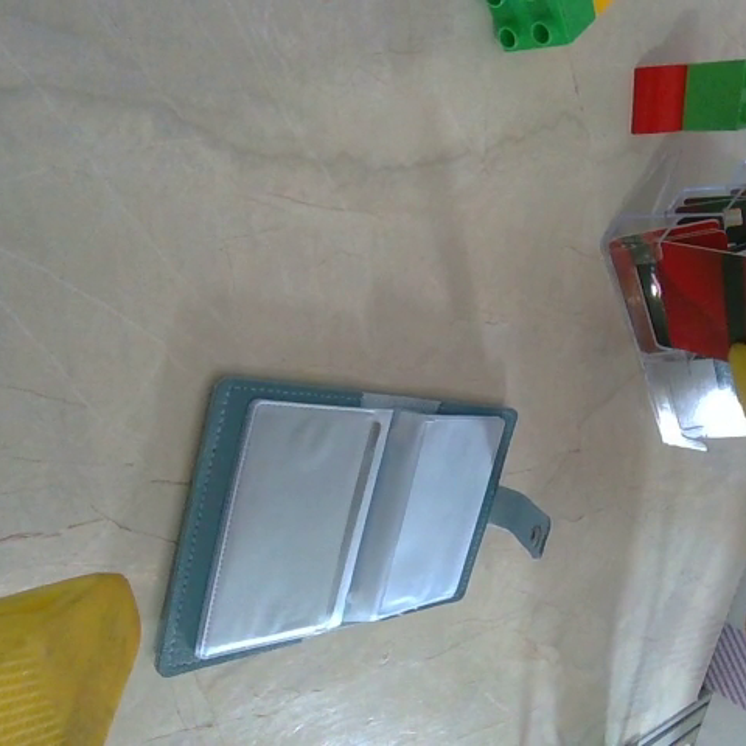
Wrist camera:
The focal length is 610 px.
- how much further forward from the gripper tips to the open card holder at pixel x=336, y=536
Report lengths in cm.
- About 11.8 cm, forward only.
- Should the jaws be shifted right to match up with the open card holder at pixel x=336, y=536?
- no
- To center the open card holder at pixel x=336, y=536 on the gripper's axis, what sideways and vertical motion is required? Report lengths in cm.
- Go 3.9 cm left and 8.9 cm down.
